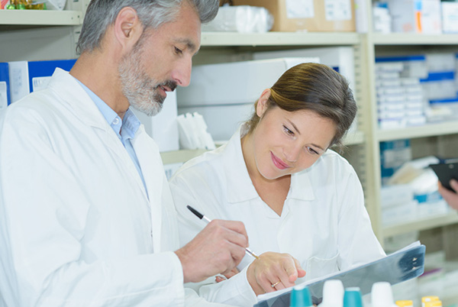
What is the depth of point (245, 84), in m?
2.35
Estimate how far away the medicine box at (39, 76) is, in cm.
191.6
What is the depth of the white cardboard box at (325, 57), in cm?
250.5
